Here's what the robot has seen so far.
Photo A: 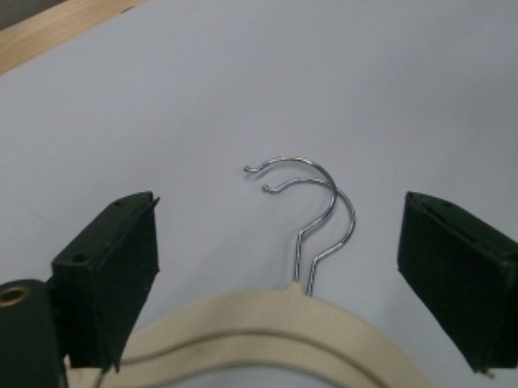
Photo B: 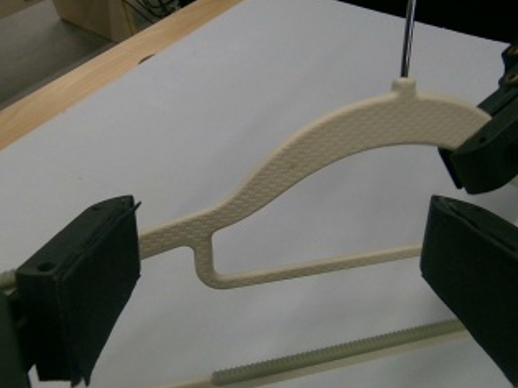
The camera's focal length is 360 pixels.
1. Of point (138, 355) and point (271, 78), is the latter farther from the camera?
yes
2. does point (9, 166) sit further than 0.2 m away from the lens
yes
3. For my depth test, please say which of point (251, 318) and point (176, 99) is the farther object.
Between point (176, 99) and point (251, 318), the one that lies farther from the camera is point (176, 99).
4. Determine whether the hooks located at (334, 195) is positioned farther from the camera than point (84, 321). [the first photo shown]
yes
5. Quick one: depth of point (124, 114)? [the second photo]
The distance from the camera to point (124, 114) is 0.369 m.
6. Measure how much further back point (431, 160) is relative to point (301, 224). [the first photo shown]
The depth of point (431, 160) minus the depth of point (301, 224) comes out to 0.029 m.
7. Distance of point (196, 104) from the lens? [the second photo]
From the lens, point (196, 104) is about 0.379 m away.
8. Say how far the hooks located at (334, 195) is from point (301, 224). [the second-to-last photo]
The 3D distance between the hooks located at (334, 195) and point (301, 224) comes to 0.027 m.
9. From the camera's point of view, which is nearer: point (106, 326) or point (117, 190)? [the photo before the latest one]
Comparing point (106, 326) and point (117, 190), the smaller distance from the camera belongs to point (106, 326).
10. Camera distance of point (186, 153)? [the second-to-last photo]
From where the picture was taken, point (186, 153) is about 0.216 m away.
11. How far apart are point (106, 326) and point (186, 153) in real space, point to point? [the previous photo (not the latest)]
The Euclidean distance from point (106, 326) to point (186, 153) measures 0.158 m.
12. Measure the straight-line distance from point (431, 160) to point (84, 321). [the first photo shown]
Taking depth into account, point (431, 160) and point (84, 321) are 0.211 m apart.
